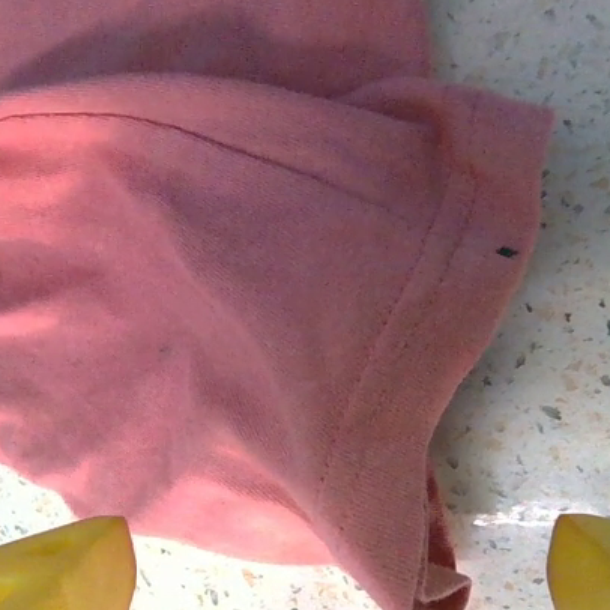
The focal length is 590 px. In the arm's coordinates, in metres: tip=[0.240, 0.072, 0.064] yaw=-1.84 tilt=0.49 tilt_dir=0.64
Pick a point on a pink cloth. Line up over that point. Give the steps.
Pink cloth: at (200, 287)
Going straight down, the gripper lands at: (385, 487)
Offset right in the image ≈ -0.048 m
Offset up in the image ≈ 0.036 m
Image right, in the arm's axes = (cos(yaw), sin(yaw)) = (cos(-1.84), sin(-1.84)) = (-0.266, -0.964)
Image up, in the arm's axes = (-sin(yaw), cos(yaw)) = (0.964, -0.266)
Move = offset right × image right + offset up × image up = -0.048 × (-0.266, -0.964) + 0.036 × (0.964, -0.266) = (0.047, 0.037) m
Goal = tip + move = (0.240, 0.072) + (0.047, 0.037) = (0.287, 0.109) m
Distance to move = √(0.047² + 0.037²) = 0.060 m
Lined up before the move (within 0.02 m)? 0.060 ≥ 0.02, so no
